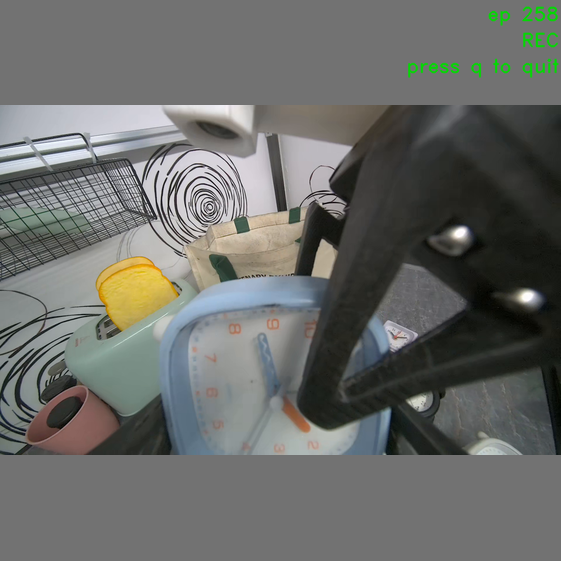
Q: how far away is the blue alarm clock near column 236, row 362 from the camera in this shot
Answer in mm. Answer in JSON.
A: {"value_mm": 81}
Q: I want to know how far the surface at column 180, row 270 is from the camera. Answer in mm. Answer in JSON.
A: {"value_mm": 580}
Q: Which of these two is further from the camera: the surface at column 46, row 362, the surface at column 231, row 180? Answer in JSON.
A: {"value": "surface at column 231, row 180"}
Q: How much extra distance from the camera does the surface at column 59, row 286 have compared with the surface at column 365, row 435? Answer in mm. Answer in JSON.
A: {"value_mm": 320}
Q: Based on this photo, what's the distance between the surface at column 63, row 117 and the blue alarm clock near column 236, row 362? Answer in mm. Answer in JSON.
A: {"value_mm": 539}
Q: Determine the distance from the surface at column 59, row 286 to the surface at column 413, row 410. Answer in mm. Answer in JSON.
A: {"value_mm": 599}
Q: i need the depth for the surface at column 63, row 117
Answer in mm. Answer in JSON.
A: {"value_mm": 343}
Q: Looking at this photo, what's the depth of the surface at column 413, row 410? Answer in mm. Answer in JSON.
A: {"value_mm": 74}
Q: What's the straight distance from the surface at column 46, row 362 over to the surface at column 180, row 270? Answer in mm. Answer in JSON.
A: {"value_mm": 321}
